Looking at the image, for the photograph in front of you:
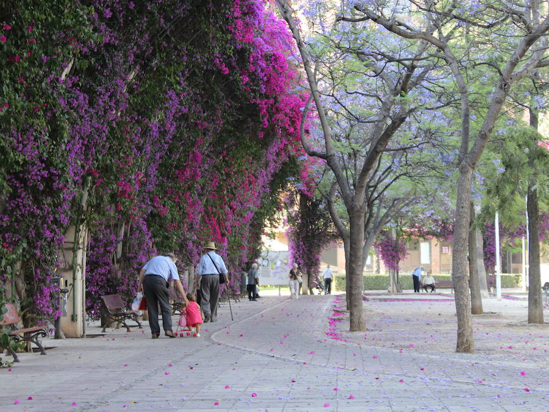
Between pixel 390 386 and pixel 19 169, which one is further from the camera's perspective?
pixel 19 169

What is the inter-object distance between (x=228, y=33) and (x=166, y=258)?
5036 mm

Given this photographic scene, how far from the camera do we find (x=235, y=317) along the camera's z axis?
20594 millimetres

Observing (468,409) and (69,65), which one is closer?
(468,409)

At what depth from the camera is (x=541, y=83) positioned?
43.5 feet

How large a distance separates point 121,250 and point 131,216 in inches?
53.5

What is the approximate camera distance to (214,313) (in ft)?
61.3

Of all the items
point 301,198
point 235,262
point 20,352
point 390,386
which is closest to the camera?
point 390,386

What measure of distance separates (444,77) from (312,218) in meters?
26.6

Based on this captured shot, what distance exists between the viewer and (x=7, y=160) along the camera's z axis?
966 cm

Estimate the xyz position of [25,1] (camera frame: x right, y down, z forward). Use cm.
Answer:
(-315, -259, 952)

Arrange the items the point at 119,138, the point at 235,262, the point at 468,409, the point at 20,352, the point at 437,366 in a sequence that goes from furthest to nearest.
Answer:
the point at 235,262
the point at 119,138
the point at 20,352
the point at 437,366
the point at 468,409

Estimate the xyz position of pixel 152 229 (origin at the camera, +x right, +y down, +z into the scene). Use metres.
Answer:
(-2.92, 0.56, 18.03)

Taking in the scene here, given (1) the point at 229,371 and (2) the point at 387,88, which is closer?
(1) the point at 229,371

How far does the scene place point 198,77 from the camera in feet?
58.1

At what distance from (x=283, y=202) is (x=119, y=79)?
20.9m

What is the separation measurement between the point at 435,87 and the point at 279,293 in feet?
82.1

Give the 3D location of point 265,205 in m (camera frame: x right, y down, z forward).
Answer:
(-0.35, -0.02, 29.89)

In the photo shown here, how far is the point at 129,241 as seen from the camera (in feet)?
55.2

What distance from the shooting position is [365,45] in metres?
13.4

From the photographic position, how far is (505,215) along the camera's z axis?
60.2 ft

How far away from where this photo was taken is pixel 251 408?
644cm

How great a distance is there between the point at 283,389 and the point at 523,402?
225cm
